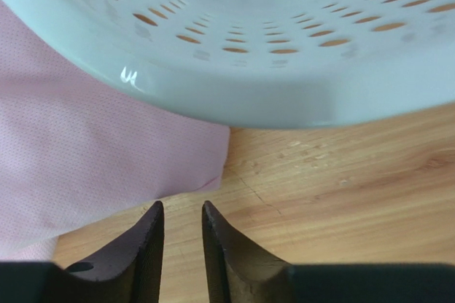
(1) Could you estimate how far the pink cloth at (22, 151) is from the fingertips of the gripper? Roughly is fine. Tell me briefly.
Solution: It's 98 millimetres.
